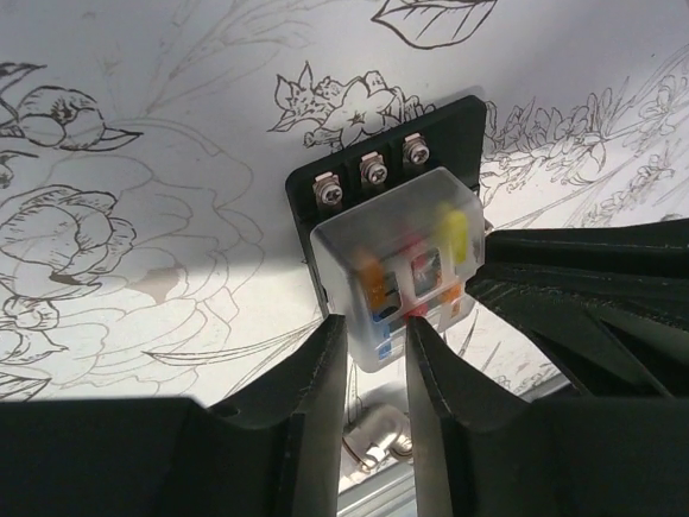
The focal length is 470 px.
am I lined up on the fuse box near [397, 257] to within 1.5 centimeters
nope

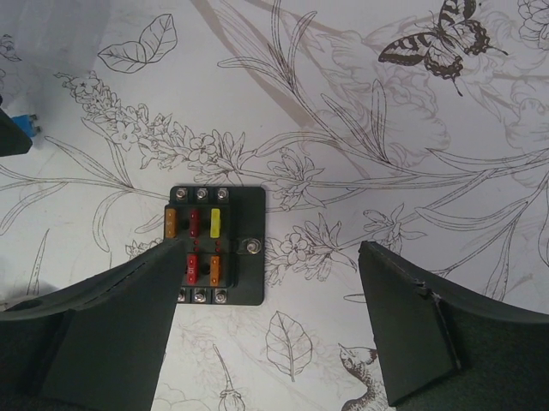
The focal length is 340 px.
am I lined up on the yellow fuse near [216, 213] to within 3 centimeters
nope

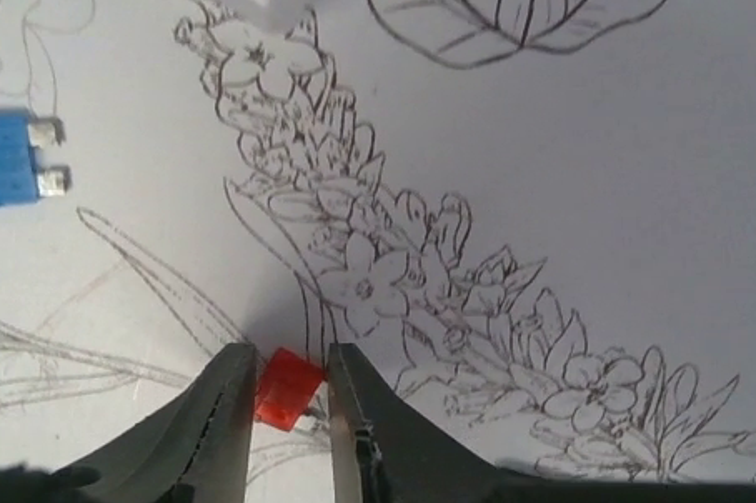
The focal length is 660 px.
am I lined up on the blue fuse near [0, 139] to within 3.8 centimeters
nope

